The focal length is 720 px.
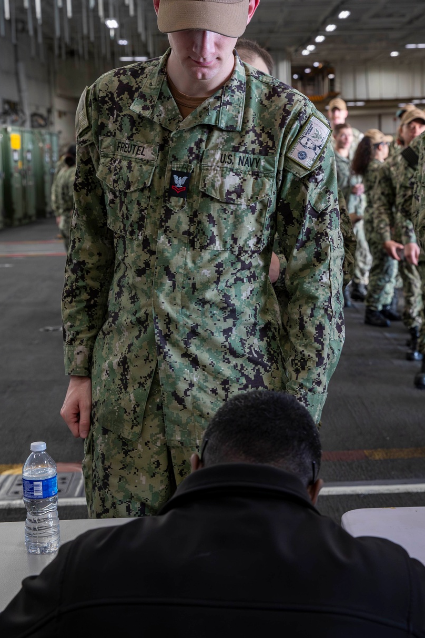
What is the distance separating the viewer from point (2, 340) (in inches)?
244

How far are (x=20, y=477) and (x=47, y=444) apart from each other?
0.50 metres

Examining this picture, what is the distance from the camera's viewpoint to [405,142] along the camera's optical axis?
5.50 meters

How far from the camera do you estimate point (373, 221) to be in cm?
614

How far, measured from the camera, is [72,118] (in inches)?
1028

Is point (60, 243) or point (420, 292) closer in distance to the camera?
point (420, 292)

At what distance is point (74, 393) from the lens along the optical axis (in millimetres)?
1660

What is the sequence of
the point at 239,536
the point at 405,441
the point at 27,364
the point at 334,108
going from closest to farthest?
1. the point at 239,536
2. the point at 405,441
3. the point at 27,364
4. the point at 334,108

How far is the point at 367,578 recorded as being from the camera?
2.47ft

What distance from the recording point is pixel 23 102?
2094cm

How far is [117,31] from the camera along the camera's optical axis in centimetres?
1967

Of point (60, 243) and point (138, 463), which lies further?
point (60, 243)

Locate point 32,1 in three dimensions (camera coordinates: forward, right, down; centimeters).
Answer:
(1678, -426, -754)

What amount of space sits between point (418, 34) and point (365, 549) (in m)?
23.5

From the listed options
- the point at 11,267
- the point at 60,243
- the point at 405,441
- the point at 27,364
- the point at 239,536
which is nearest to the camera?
the point at 239,536

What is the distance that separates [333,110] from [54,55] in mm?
17156

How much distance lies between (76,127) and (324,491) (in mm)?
2165

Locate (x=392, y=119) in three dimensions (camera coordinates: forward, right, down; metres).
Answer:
(29.15, 7.38, -8.19)

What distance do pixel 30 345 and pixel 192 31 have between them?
194 inches

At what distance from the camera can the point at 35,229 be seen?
57.0 feet

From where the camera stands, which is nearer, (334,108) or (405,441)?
(405,441)

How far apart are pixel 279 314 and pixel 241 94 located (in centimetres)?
49

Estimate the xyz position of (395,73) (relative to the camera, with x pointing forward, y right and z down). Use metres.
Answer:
(27.35, 7.07, -9.47)
